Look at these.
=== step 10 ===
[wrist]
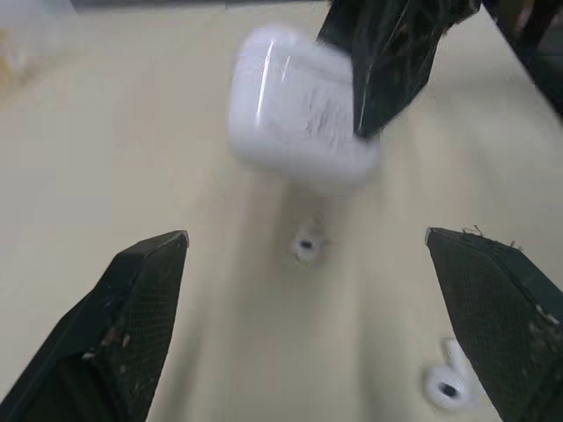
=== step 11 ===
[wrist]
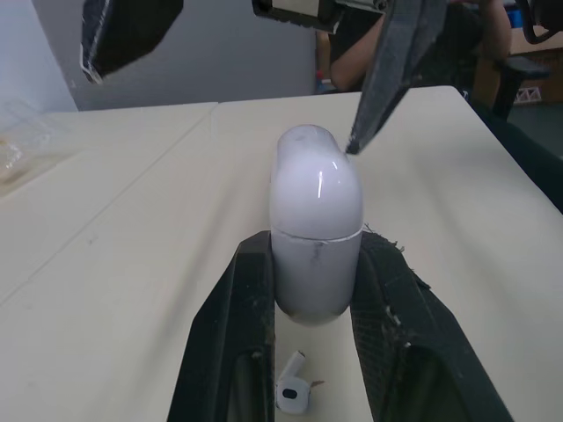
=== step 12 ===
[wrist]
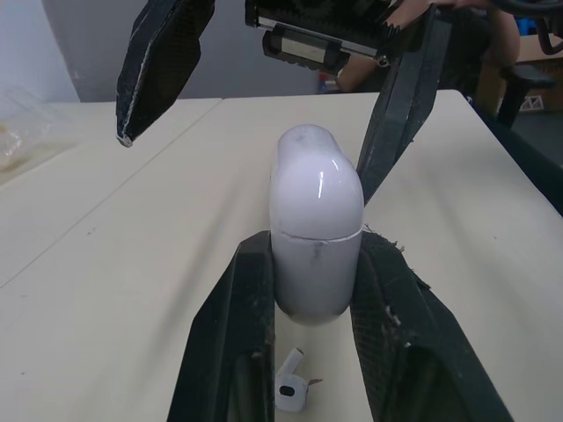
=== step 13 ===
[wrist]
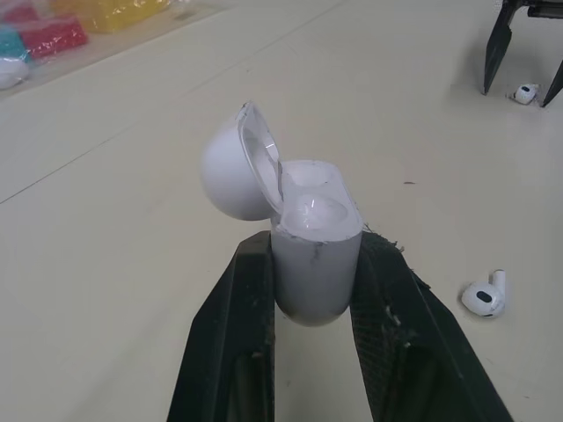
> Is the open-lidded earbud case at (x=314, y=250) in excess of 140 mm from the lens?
no
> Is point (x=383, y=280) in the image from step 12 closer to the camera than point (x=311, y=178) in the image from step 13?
yes
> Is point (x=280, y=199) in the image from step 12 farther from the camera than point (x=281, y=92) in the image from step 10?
no
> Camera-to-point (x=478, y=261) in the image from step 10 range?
76 mm
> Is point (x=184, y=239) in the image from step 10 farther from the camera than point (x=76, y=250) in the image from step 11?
no
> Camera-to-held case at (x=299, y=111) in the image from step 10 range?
98 mm
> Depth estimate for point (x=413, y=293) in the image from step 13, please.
66 mm
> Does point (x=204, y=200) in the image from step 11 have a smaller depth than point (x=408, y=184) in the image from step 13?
no
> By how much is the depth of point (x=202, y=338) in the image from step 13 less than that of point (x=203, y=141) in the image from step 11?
436 mm
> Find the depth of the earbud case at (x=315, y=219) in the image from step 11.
70 mm
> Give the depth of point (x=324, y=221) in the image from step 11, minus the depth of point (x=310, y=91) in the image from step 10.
-31 mm
